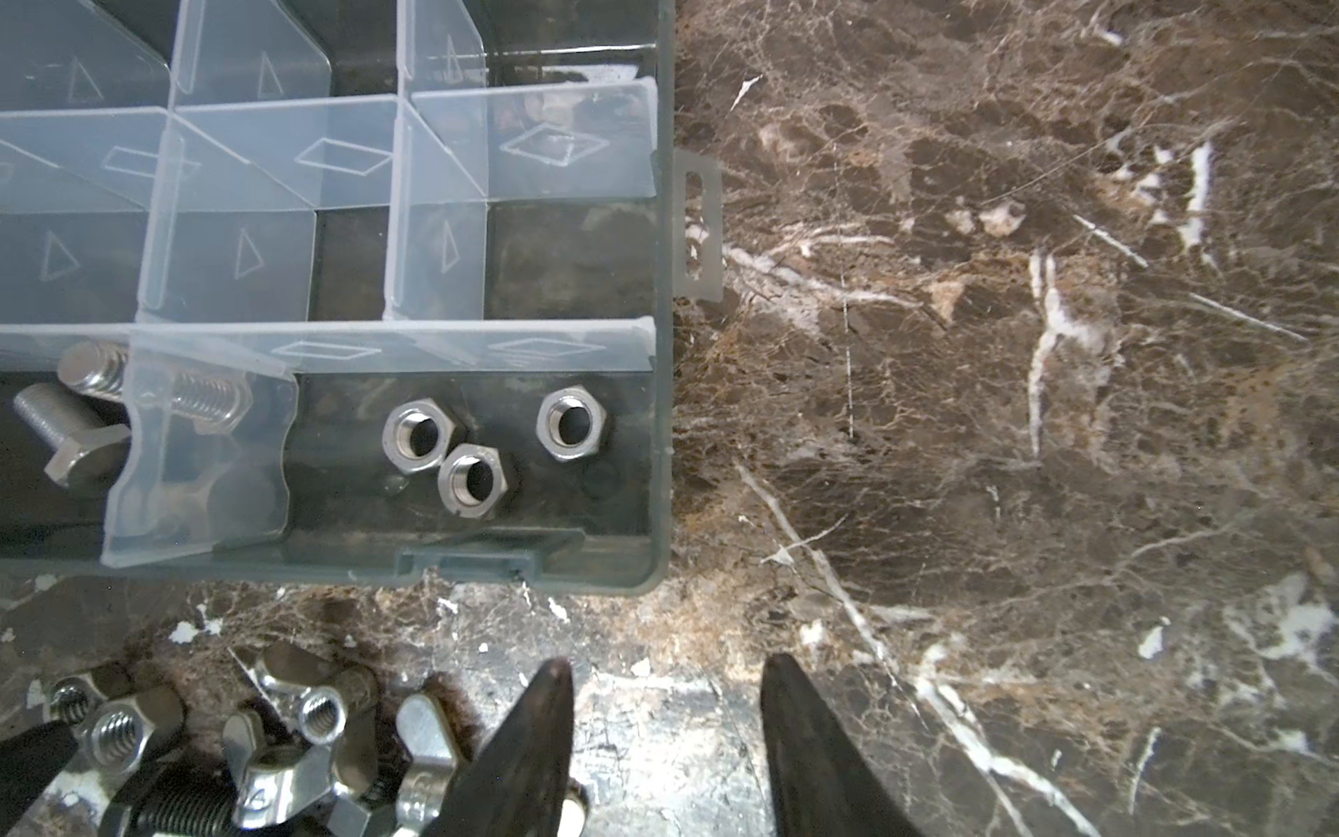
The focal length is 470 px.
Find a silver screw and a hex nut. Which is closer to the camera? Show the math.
Silver screw: at (206, 399), depth ≈ 14.9 cm
Hex nut: at (415, 416), depth ≈ 17.2 cm
Depths: 14.9 < 17.2
Closer: silver screw
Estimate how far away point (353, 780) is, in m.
0.150
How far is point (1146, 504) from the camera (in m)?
0.164
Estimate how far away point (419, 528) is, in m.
0.178
